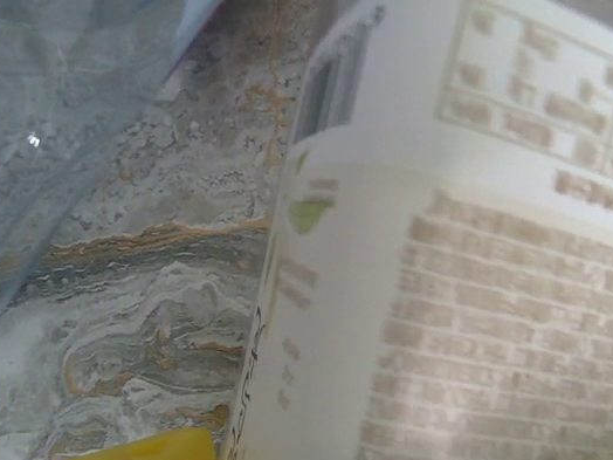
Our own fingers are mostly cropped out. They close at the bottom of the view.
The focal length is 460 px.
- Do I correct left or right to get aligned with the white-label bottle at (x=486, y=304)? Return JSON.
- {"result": "right"}
